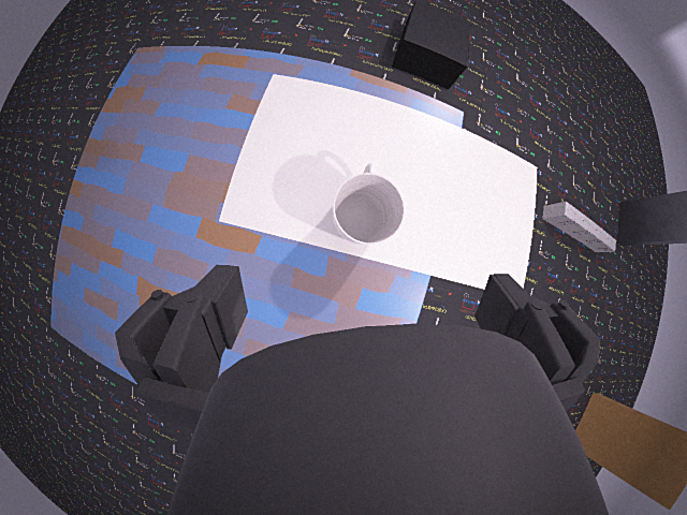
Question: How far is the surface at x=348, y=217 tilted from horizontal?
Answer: About 0 degrees.

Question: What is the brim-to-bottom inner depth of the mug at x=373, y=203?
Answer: About 0.101 m.

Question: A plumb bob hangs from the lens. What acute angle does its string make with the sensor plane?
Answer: About 84 degrees.

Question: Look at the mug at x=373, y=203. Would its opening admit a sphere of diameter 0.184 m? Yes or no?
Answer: No.

